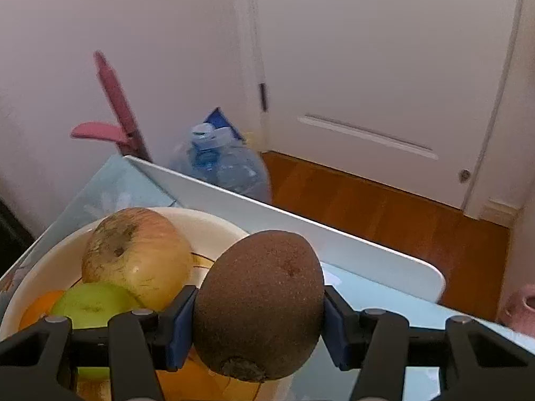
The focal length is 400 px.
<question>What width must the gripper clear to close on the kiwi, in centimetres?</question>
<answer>4.1 cm</answer>
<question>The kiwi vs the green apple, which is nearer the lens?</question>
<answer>The kiwi</answer>
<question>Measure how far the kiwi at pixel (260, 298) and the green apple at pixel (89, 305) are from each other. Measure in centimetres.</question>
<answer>10.1 cm</answer>
